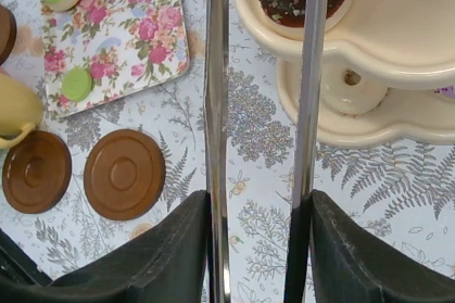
Input: Would tapping the stand at pixel (437, 21) from the left move it closer to the middle of the image?
(A) no
(B) yes
Output: A
Input: If the camera image were mistakenly flipped horizontally, would the cream donut appear to the right or left of the gripper?
(A) left
(B) right
Output: A
Input: With the camera turning rightward, would whatever is at the centre of the current view leave the shot earlier or later than the saucers at pixel (124, 173)?
(A) earlier
(B) later
Output: B
Input: Should the camera pan left to bring the cream donut to the centre of the shot?
(A) no
(B) yes
Output: A
Input: To tow the stand at pixel (437, 21) toward the nearer side edge of the picture, do you pull it left?
(A) no
(B) yes
Output: A
Input: Suppose another picture is butted against this photo's right edge. Is the saucers at pixel (124, 173) nearer that shared border than the opposite edge?
(A) yes
(B) no
Output: B
